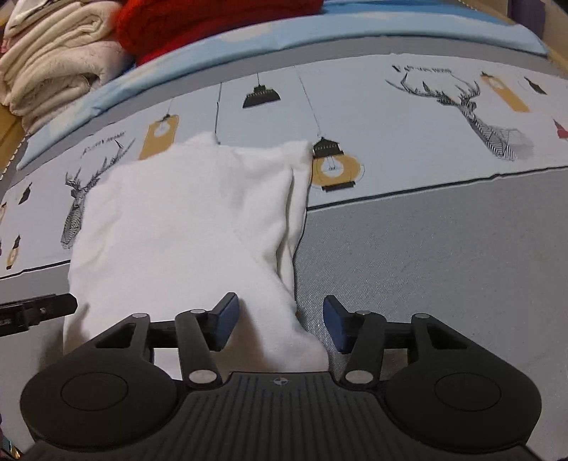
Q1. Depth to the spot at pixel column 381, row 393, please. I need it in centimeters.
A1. ~5.2 cm

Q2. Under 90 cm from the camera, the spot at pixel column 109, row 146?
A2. yes

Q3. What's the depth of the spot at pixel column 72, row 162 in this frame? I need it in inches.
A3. ~16.2 in

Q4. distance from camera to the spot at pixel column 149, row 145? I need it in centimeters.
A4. ~36.1 cm

